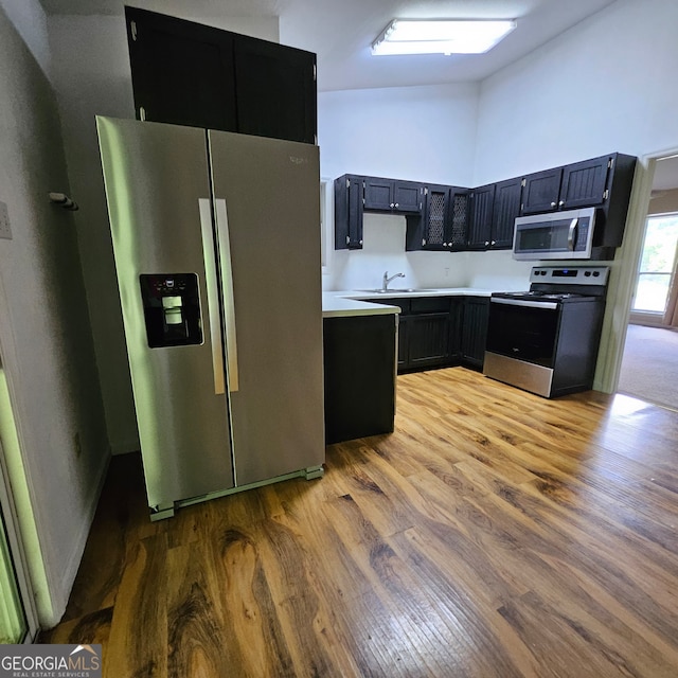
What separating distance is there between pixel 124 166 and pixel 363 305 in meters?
1.48

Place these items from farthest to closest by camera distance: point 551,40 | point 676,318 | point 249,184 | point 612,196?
point 676,318
point 551,40
point 612,196
point 249,184

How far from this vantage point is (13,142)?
129cm

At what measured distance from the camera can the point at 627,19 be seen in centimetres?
296

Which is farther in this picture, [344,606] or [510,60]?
[510,60]

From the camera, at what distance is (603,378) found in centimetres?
339

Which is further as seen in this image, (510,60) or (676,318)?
(676,318)

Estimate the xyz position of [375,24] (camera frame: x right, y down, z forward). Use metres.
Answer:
(0.26, -2.23, 2.50)

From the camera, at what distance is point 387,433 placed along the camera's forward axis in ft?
8.52

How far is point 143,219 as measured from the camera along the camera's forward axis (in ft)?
4.71

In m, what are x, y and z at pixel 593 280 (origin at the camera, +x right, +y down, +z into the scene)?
(2.39, -0.55, 3.29)

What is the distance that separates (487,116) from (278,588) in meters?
5.20

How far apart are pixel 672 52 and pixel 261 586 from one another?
453cm

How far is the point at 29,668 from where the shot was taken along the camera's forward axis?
1.07 metres

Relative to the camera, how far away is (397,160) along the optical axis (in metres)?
4.20

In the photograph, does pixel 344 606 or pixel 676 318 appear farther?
pixel 676 318

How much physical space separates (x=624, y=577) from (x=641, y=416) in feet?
6.53

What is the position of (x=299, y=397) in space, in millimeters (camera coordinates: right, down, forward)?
(-214, 317, 1896)

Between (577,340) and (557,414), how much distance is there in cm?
80

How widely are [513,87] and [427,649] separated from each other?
5.09m

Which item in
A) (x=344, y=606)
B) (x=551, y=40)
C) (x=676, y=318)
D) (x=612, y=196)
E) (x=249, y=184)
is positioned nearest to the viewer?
(x=344, y=606)

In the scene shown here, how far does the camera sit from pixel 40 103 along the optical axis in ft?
5.46

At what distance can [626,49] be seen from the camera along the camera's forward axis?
299cm
